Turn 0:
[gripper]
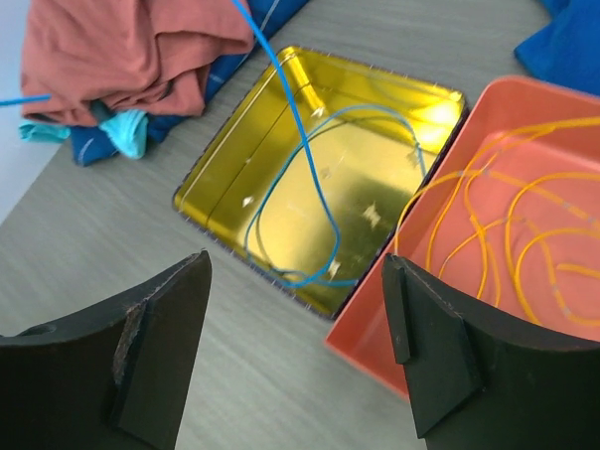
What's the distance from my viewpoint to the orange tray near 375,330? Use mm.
264 mm

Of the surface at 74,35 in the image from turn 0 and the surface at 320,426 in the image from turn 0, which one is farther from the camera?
the surface at 74,35 in the image from turn 0

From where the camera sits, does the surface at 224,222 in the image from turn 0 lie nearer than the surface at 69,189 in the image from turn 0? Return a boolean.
true

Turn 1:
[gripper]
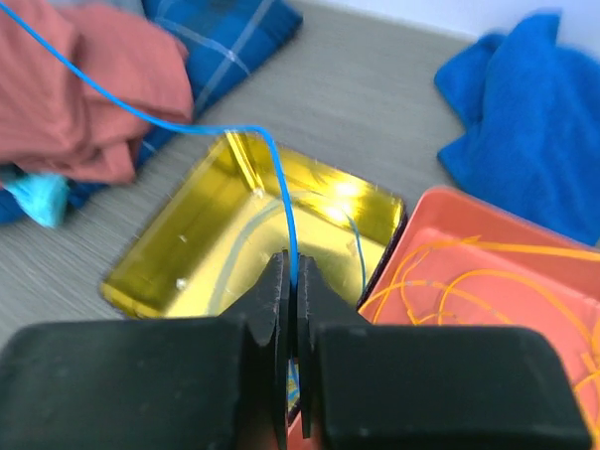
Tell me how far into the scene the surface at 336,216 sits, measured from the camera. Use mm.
331 mm

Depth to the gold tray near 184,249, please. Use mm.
335 mm

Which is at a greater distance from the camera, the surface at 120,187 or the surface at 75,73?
the surface at 120,187

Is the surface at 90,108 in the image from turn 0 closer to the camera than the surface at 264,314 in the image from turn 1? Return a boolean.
false

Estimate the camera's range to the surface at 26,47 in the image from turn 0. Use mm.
388 mm

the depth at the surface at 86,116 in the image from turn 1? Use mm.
348 mm

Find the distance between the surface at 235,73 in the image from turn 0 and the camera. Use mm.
417 mm

